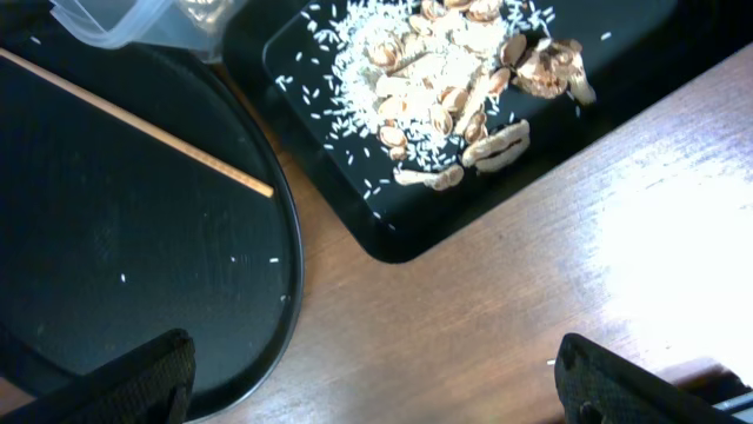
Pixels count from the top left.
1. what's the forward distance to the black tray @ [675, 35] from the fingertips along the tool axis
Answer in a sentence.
The gripper's remaining advance to be level with the black tray @ [675, 35] is 7.4 inches.
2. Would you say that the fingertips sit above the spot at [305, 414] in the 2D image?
Yes.
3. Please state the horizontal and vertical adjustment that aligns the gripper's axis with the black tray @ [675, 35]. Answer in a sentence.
To center the black tray @ [675, 35] on the tool axis, the gripper moves 7.3 inches right and 2.9 inches up.
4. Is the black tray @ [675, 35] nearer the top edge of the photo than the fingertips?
Yes.
